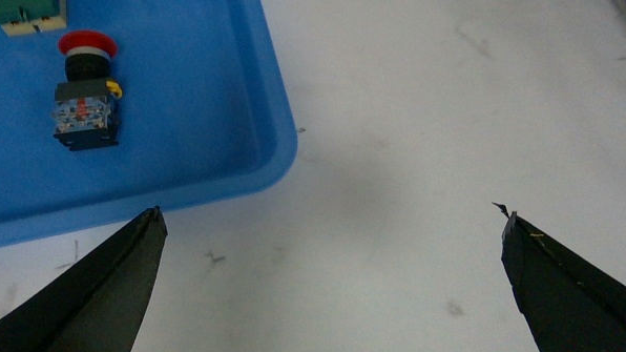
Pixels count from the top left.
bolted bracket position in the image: bolted bracket not found
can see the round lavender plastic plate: no
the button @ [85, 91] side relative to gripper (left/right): left
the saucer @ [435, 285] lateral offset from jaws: not in view
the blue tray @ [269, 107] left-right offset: left by 22 millimeters
